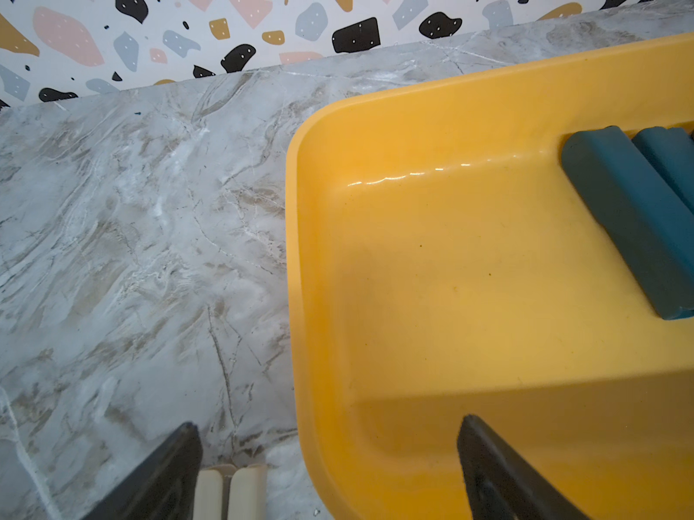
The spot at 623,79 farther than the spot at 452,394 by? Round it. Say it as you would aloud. Four centimetres
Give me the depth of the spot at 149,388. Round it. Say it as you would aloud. Twenty centimetres
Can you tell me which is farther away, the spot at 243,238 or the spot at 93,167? The spot at 93,167
